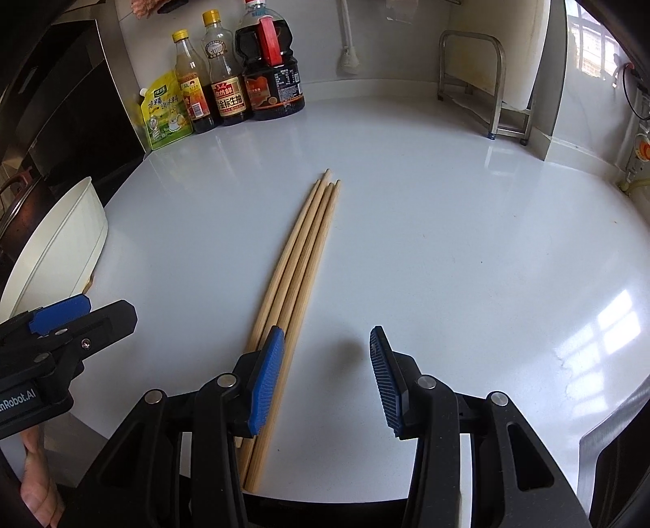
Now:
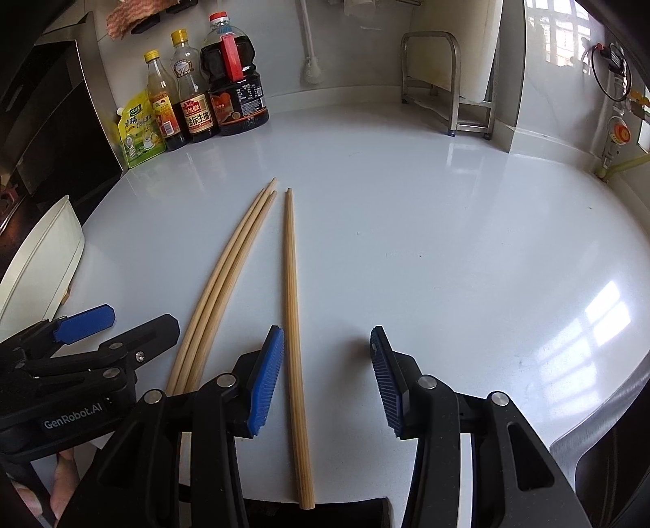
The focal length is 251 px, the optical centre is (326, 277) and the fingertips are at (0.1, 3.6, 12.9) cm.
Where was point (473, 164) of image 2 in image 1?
[509, 169]
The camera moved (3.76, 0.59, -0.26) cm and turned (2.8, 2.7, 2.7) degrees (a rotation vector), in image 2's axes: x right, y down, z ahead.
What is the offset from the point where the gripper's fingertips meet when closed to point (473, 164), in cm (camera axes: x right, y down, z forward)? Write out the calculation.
Same point in image 1: (509, 169)
Lens distortion: too large to triangulate
Depth: about 23.8 cm
Right of the camera: about 17.5 cm
Down from the camera: about -13.4 cm
Offset = (right, down, depth) - fingertips = (17.5, -13.4, 23.8) - (0.1, 3.6, 12.9) = (17.4, -17.0, 10.9) cm
Would the fingertips close on that exact spot? no
